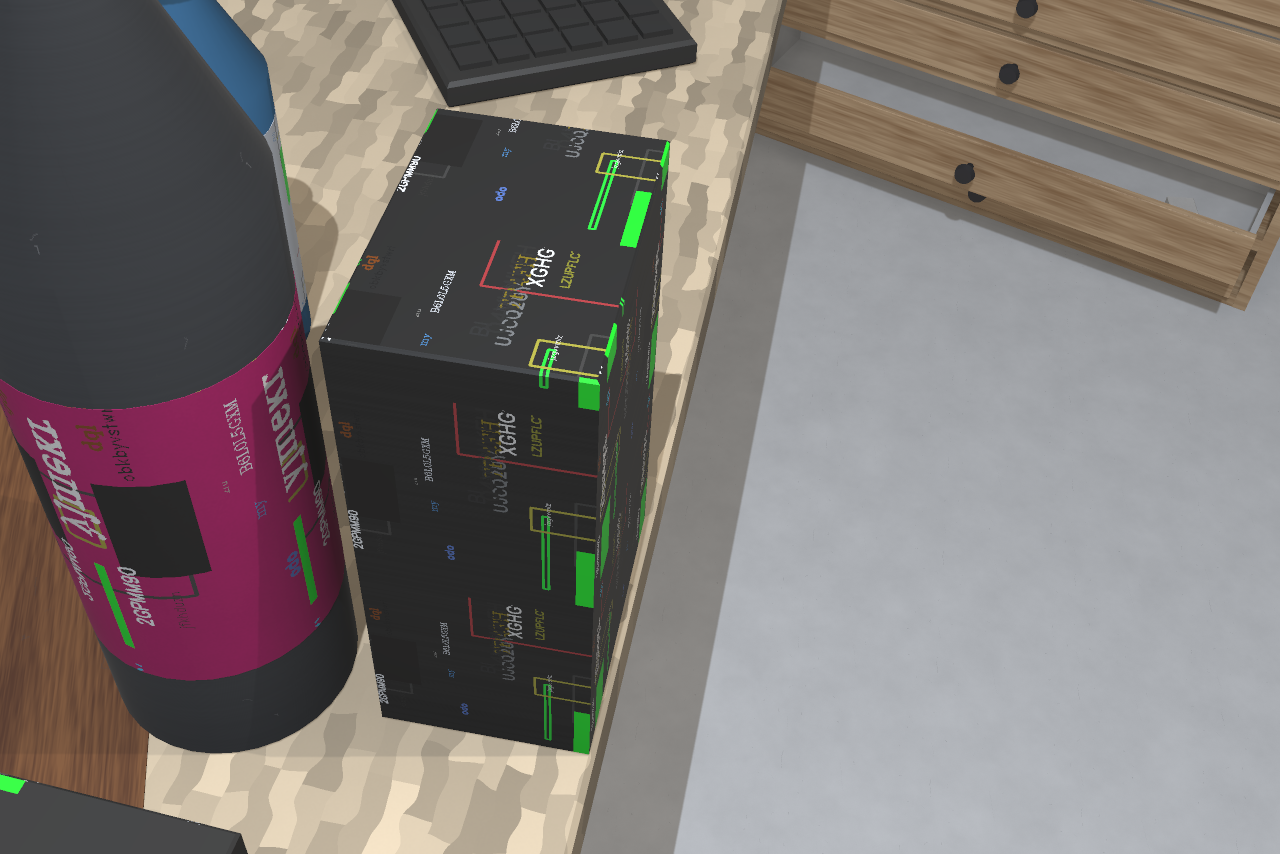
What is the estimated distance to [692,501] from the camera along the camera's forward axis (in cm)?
165.8

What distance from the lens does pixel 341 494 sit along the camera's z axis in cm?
50.0

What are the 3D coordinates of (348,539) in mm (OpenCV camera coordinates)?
(-102, 39, 486)

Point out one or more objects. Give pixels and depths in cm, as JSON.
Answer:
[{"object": "box", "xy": [501, 420], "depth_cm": 32.9}]

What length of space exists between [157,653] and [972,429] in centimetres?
148.2

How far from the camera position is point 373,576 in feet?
1.26

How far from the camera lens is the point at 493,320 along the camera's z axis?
327mm

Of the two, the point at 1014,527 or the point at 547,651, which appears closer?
the point at 547,651

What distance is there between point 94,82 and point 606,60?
1.418ft

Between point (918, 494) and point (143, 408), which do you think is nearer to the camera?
point (143, 408)

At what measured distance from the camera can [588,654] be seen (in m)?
0.39

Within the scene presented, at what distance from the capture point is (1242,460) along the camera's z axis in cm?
174.3

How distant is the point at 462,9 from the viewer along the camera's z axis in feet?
2.33

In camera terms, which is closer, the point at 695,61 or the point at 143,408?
the point at 143,408

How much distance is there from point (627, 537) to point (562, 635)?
0.06 meters

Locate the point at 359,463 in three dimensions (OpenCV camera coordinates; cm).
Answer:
(-7.1, 0.9, 35.0)

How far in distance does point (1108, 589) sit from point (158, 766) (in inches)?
53.42

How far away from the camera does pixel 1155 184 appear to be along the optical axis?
1.94 meters
